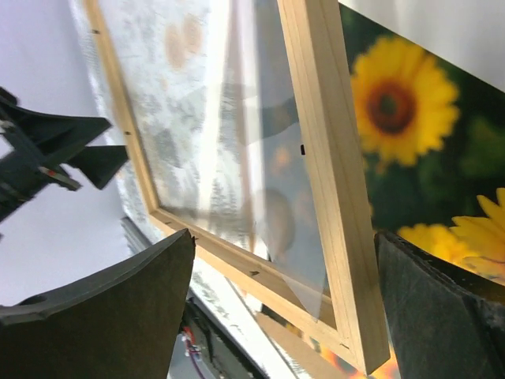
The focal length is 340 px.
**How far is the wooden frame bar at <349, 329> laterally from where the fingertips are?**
The left/right gap between the gripper fingers and the wooden frame bar at <349, 329> measures 2.9 centimetres to the right.

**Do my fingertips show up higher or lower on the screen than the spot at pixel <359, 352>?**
The fingertips are higher in the image.

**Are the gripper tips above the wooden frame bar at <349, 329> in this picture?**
Yes.

